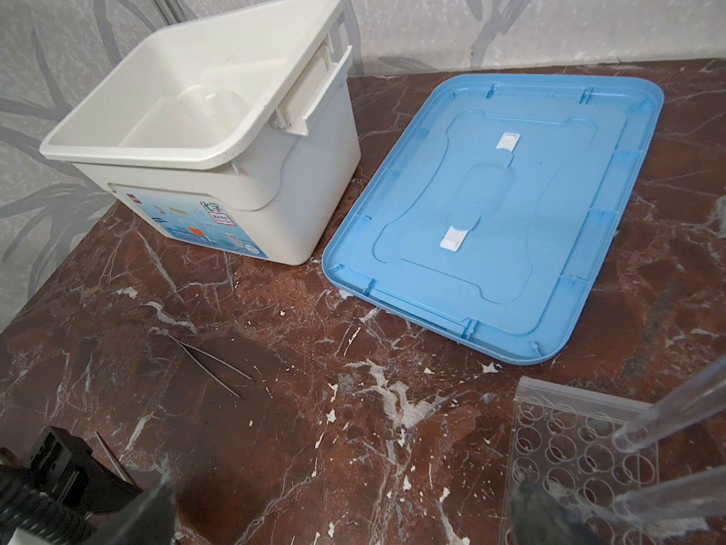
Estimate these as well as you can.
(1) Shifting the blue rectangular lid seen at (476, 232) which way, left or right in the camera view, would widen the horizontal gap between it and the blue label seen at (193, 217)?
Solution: right
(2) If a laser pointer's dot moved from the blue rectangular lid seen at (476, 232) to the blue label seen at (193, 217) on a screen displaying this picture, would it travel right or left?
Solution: left
